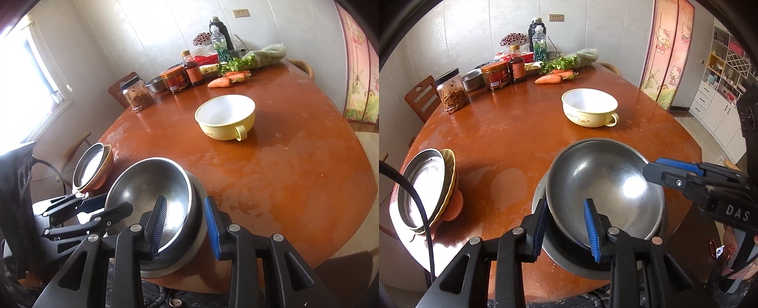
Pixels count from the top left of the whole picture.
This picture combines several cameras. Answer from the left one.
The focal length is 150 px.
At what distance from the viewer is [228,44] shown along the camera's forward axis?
561 millimetres

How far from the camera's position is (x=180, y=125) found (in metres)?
0.353

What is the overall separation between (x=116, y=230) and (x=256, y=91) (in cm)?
44.2

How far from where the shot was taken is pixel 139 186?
0.190m

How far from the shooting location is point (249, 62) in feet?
1.343

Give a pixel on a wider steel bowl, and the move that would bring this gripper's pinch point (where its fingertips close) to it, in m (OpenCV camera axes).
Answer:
[165, 267], offset (-0.020, 0.058, -0.024)

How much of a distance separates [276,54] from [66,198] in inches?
31.32

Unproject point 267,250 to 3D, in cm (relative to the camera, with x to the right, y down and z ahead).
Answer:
(4.5, 5.0, 6.2)

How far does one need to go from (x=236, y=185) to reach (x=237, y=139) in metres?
0.079

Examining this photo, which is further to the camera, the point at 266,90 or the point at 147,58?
the point at 147,58

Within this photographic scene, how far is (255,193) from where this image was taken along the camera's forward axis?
0.565 ft

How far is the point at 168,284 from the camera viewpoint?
0.129 metres

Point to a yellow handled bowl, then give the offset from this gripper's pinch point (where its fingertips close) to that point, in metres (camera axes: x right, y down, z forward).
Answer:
[225, 116], offset (0.079, -0.131, 0.157)

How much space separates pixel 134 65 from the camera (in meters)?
1.181

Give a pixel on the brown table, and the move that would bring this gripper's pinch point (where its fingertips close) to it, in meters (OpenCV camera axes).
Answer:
(284,177), offset (0.132, -0.015, 0.038)

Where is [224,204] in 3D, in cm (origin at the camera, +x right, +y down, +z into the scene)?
(4.9, 5.5, 18.0)

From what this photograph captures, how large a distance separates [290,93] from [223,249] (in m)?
0.401

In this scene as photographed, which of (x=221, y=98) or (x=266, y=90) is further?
(x=266, y=90)

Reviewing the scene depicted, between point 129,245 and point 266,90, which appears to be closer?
point 129,245

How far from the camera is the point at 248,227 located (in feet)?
0.486
